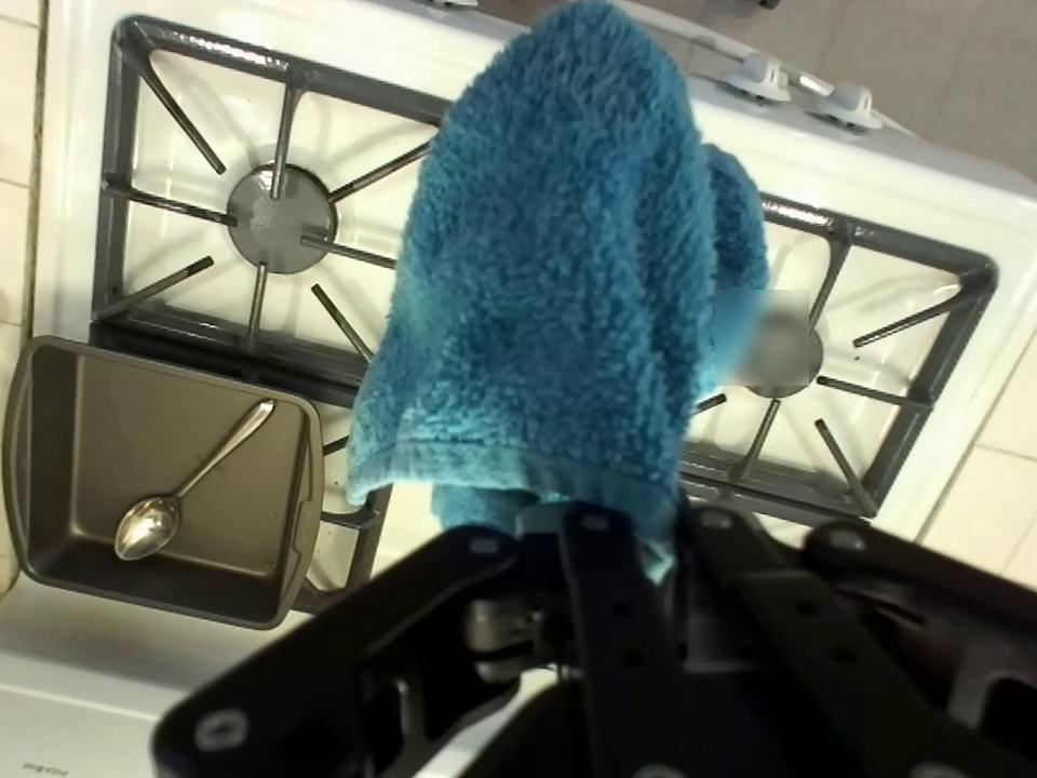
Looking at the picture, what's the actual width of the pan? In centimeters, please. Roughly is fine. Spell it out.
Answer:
Twenty-four centimetres.
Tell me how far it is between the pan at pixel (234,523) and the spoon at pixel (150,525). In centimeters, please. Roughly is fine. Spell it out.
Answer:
Seven centimetres.
